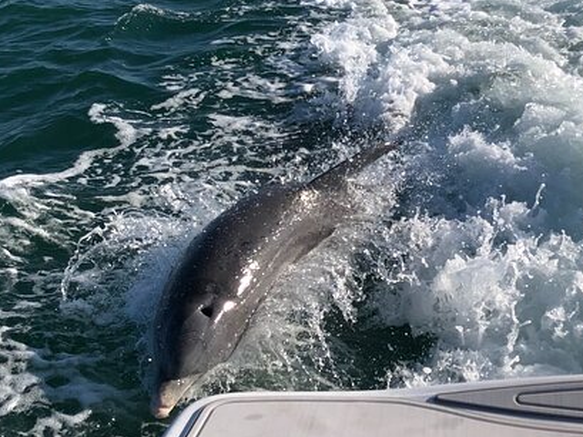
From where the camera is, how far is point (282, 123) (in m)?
11.3

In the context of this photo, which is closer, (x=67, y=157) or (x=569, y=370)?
(x=569, y=370)

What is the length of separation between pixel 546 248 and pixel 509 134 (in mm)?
2558

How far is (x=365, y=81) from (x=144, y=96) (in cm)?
324

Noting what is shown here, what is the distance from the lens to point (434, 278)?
25.6 feet

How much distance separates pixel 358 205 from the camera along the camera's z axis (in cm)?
916

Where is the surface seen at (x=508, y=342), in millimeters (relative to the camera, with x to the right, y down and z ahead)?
(1866, 1068, 7090)

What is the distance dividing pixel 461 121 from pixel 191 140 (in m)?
3.53

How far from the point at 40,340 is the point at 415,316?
3434 millimetres

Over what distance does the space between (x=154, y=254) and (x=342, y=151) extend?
308 centimetres

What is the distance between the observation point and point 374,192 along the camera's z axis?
942 centimetres

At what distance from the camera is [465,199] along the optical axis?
9.30 metres

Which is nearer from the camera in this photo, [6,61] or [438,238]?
[438,238]

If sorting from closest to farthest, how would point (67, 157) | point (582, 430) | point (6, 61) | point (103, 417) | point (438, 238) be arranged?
1. point (582, 430)
2. point (103, 417)
3. point (438, 238)
4. point (67, 157)
5. point (6, 61)

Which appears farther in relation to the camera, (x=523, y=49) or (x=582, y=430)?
(x=523, y=49)

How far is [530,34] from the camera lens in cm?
1260

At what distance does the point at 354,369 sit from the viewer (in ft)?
23.3

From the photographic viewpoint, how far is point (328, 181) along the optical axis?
911cm

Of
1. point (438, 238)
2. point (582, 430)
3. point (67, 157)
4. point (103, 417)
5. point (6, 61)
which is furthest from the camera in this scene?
point (6, 61)

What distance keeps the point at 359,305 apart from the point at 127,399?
233 cm

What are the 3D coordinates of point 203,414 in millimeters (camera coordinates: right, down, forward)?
(-416, 926, 3894)

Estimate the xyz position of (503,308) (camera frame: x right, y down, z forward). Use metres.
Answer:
(1.90, 0.80, 7.36)

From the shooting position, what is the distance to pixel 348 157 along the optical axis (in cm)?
1033
